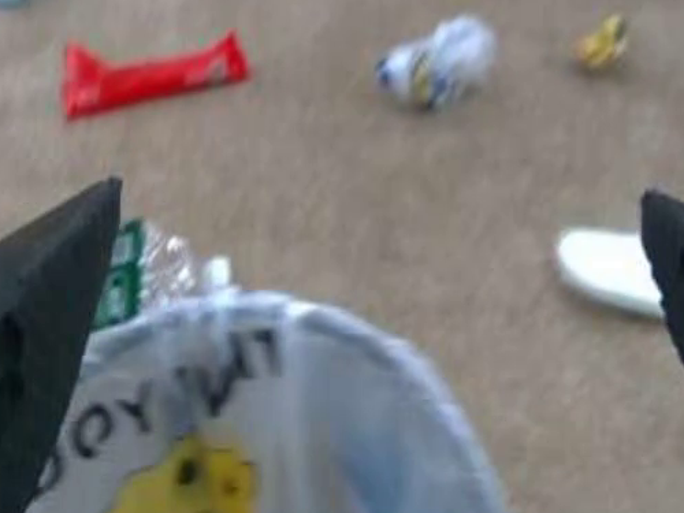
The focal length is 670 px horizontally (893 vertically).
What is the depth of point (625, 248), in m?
0.67
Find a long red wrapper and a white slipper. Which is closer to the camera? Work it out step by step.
Long red wrapper: pixel (95, 88), depth ≈ 82.2 cm
White slipper: pixel (601, 263), depth ≈ 65.3 cm
Compare the depths: 65.3 < 82.2
Closer: white slipper
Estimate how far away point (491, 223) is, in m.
0.72
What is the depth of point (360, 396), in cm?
31.9
